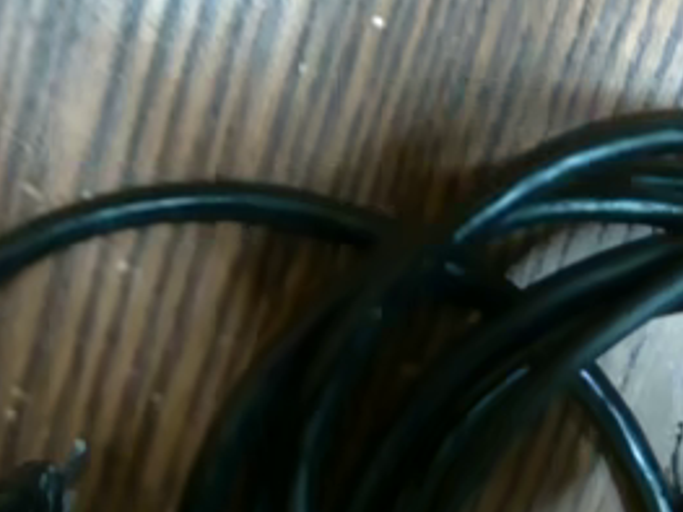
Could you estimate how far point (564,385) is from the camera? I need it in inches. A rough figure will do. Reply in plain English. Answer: It's about 4 inches away.
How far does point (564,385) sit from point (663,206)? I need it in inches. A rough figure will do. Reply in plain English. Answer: The distance is about 1 inch.
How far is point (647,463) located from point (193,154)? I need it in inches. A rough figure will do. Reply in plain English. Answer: Just about 3 inches.
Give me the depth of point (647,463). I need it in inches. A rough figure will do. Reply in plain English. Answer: About 4 inches.
